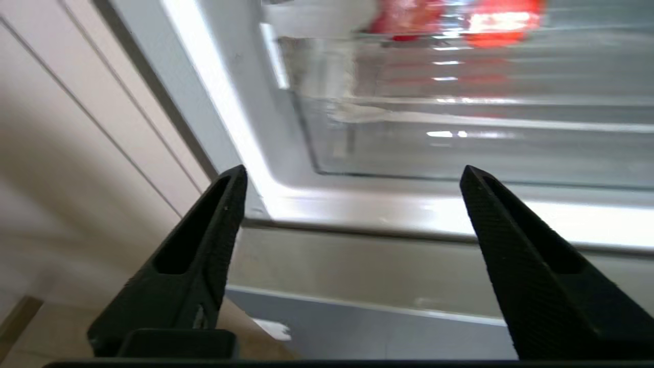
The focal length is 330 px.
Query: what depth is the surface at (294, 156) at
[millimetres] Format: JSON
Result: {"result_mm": 269}
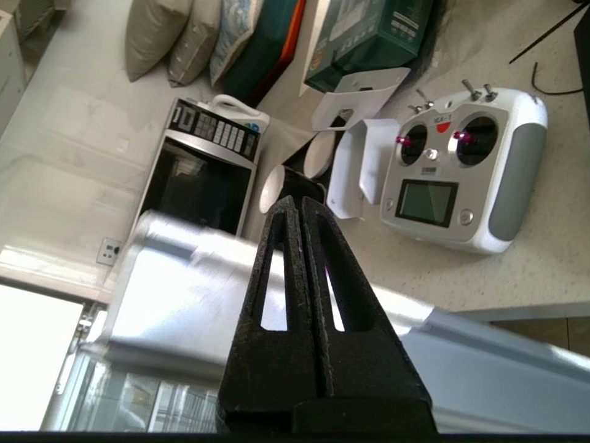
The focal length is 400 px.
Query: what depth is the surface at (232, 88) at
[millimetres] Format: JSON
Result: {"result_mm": 1453}
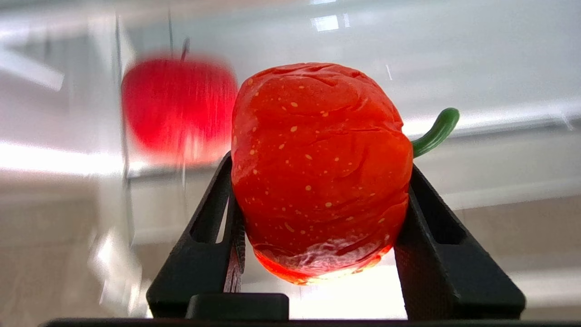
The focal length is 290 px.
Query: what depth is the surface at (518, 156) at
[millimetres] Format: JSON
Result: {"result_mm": 299}
